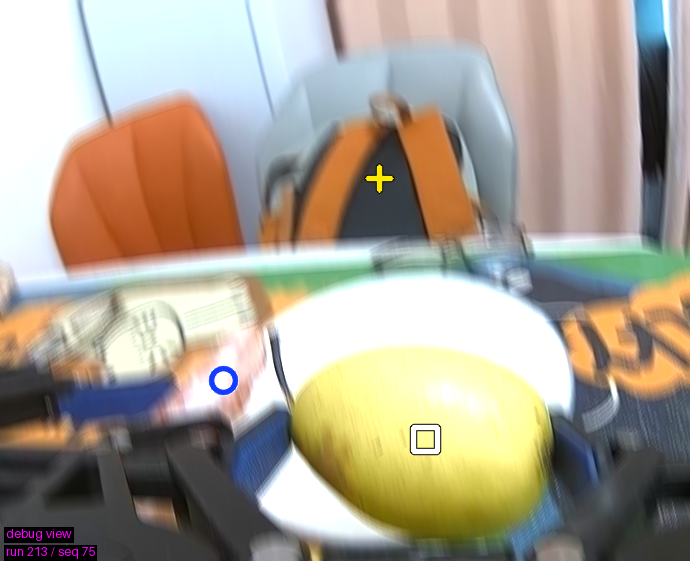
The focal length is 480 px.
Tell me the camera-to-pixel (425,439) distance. 0.099 meters
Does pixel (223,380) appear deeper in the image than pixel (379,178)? No
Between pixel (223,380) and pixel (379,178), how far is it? 0.563 meters
